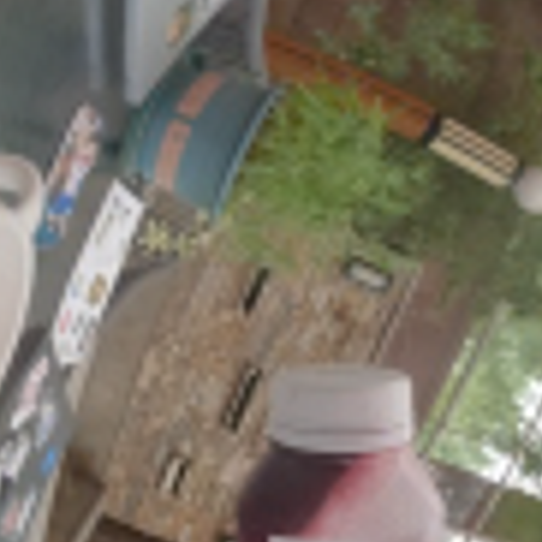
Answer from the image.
the spot at <175, 312> range from camera = 323 centimetres
the spot at <139, 139> vs the spot at <134, 402> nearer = The spot at <139, 139>
depth reading for the spot at <199, 193> = 49 centimetres
the spot at <175, 223> observed depth = 54 centimetres
the spot at <92, 407> distance from lens = 328 centimetres
the spot at <110, 449> z-depth = 330 centimetres
